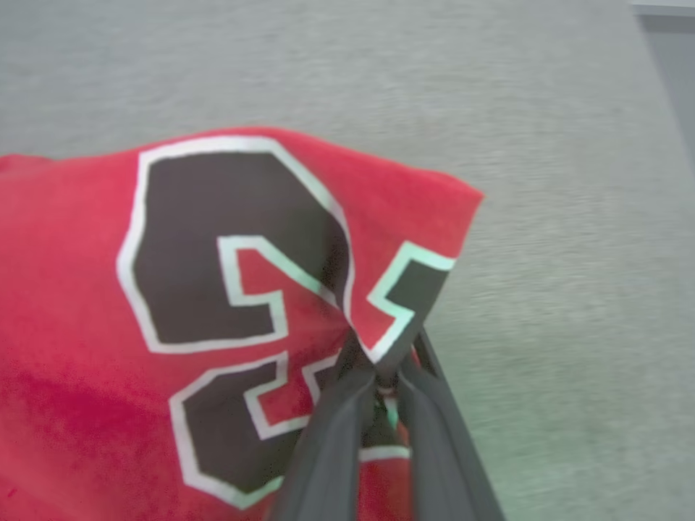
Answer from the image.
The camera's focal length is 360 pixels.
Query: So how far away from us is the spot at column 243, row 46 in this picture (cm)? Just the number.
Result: 18.3
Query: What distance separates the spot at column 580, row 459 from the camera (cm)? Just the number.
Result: 13.0
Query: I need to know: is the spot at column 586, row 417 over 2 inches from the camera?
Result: yes
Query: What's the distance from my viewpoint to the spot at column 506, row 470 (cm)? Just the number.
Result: 12.9
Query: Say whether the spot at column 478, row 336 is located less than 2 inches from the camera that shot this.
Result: no
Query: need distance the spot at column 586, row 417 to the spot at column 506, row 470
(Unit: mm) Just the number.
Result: 40
